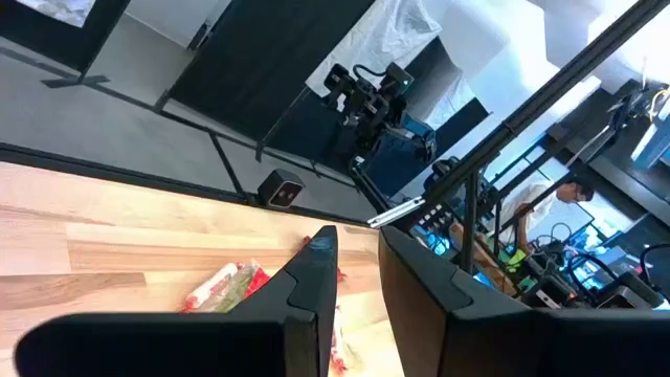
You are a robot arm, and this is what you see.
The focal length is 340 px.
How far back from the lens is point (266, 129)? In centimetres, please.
Roughly 189.1 centimetres
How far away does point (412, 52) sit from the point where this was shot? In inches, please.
Roughly 126.7 inches
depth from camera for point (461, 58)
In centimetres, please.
Roughly 355.5 centimetres
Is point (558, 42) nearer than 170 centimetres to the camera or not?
No
